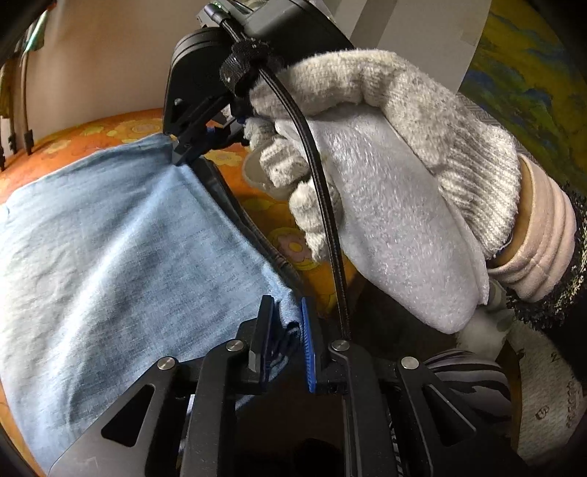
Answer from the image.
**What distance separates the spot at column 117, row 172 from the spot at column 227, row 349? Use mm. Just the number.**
177

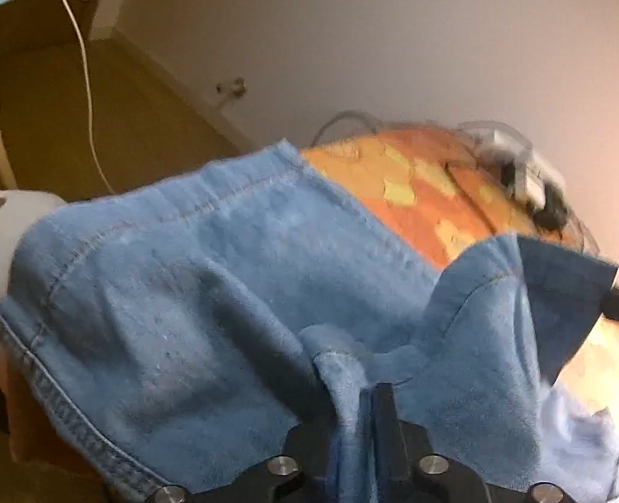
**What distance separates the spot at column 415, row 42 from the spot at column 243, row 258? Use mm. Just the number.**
594

